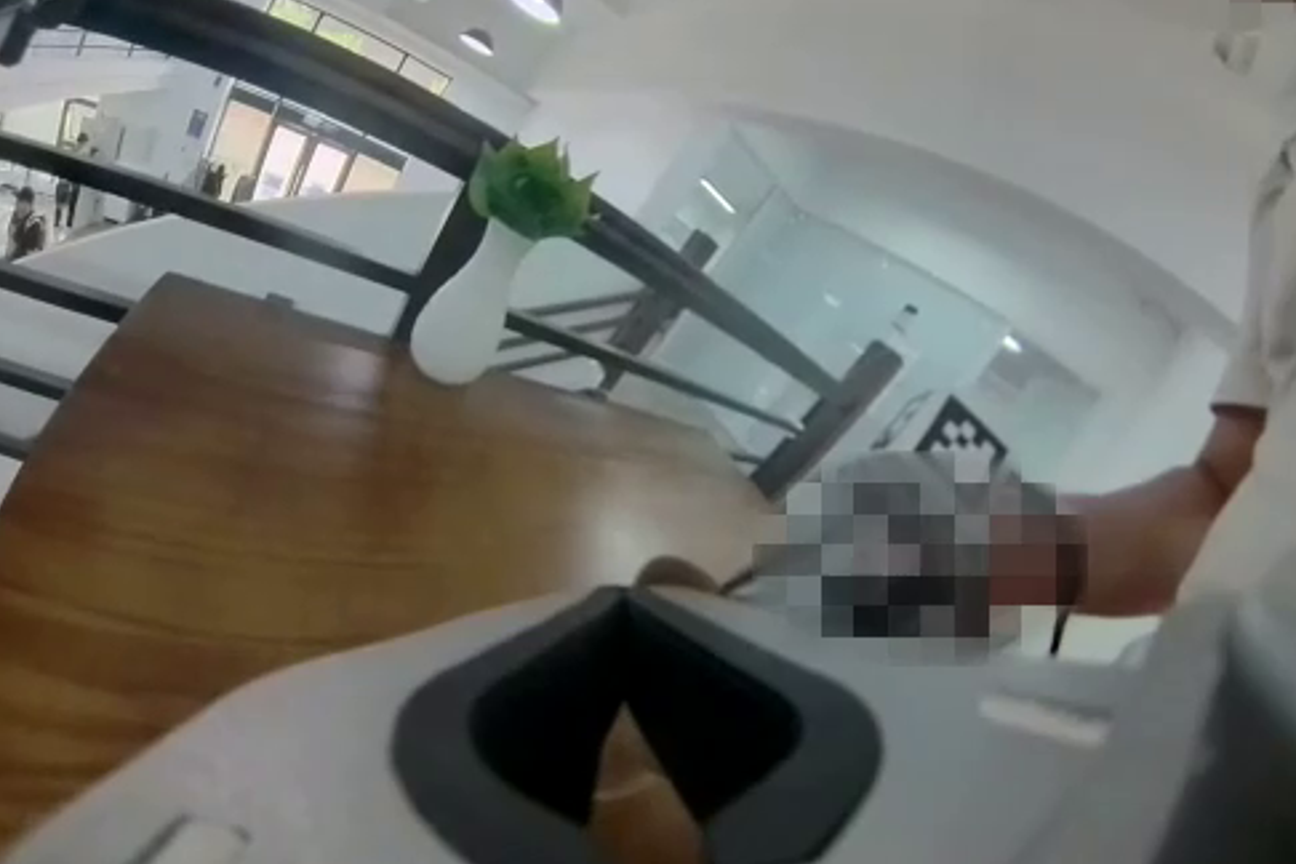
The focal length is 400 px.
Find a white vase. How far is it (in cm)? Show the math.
Position in the image: (460, 329)
Opposite edges: (441, 288), (503, 319)
Apparent span = √((503 − 441)² + (319 − 288)²) = 69 px
Physical span ≈ 8.3 cm
Distance from the camera = focal length × physical span / apparent span = 400 × 8.3 / 69 = 48.1 cm
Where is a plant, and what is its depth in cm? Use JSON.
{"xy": [518, 185], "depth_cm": 38.8}
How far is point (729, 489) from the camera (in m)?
0.772
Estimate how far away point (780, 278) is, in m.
4.304
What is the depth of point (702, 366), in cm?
460.8
